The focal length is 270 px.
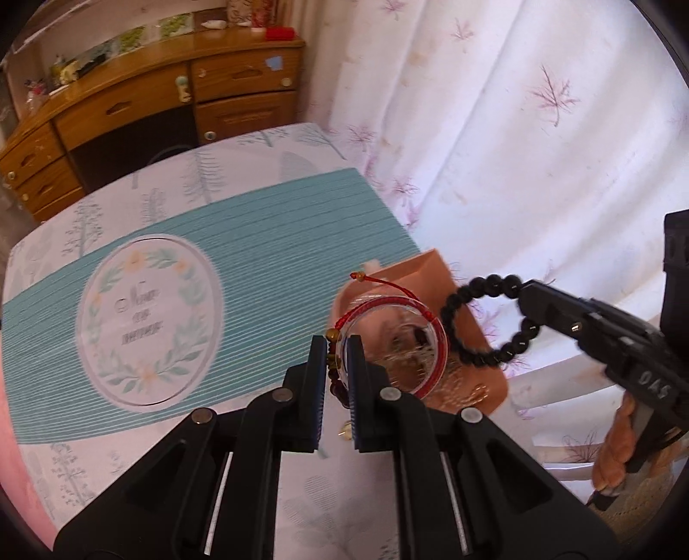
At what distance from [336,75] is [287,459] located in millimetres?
724

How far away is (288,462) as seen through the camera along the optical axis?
189 mm

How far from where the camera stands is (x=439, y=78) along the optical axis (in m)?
0.31

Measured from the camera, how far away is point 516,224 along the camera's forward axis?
307 millimetres

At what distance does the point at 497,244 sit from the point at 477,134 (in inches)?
6.60

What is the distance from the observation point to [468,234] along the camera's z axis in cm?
37.4

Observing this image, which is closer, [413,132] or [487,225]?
[487,225]

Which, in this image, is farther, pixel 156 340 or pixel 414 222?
pixel 414 222

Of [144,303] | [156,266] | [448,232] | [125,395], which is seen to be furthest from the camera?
[448,232]

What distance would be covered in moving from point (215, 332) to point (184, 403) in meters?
0.08

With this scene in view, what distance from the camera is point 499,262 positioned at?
0.37 metres

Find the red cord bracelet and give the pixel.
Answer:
[387, 310]

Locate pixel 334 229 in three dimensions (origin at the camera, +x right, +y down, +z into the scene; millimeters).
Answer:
(-4, -51, 317)

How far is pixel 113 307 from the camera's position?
217 millimetres

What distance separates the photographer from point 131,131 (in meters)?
0.56

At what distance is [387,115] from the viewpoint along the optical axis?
447 mm

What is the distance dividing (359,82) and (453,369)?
565mm

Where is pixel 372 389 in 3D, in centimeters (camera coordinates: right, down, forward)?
(1.2, 4.0, 8.5)
